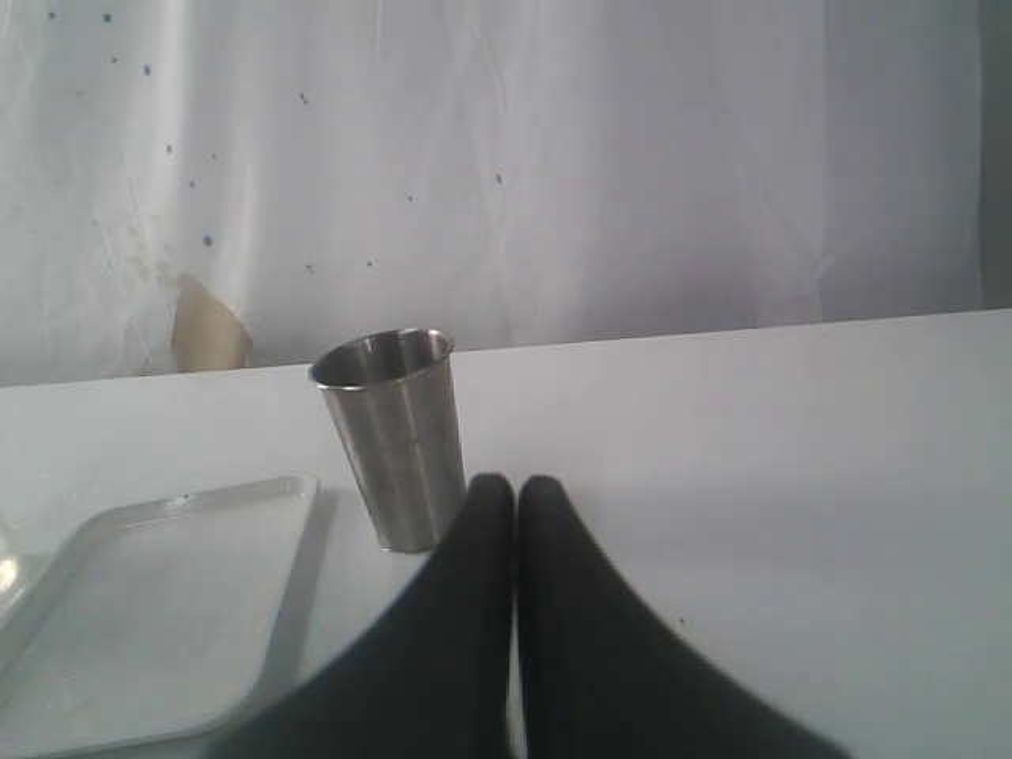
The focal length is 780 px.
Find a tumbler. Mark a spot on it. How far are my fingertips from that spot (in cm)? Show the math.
Where the fingertips would meet: at (515, 566), depth ≈ 12.0 cm
Tumbler: at (396, 435), depth ≈ 40.0 cm
Forward = object depth − fingertip depth = 40.0 − 12.0 = 28.0 cm
Right of the fingertips ≈ -5.8 cm
Down from the fingertips ≈ 1.2 cm
Straight-line distance = √(forward² + right² + down²) = √(28.0² + (-5.8)² + 1.2²) = 28.6 cm
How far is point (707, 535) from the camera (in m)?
0.39
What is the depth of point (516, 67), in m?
0.67
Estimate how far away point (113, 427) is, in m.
0.71
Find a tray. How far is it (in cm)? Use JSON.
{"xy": [157, 617], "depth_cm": 41.4}
